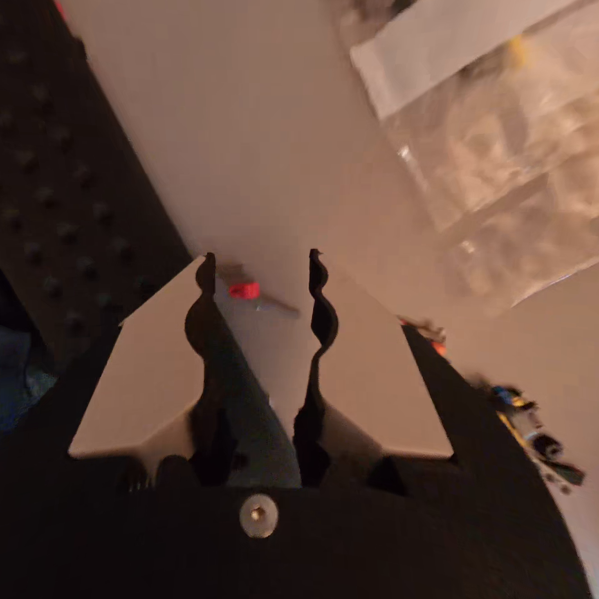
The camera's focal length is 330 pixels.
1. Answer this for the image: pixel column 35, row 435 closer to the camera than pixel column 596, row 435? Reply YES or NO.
YES
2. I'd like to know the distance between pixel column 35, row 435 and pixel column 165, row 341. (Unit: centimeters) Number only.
3.3
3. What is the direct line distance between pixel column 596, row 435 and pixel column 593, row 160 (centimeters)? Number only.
16.1
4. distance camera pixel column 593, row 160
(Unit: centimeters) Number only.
19.2
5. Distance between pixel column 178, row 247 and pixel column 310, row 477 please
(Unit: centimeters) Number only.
16.0
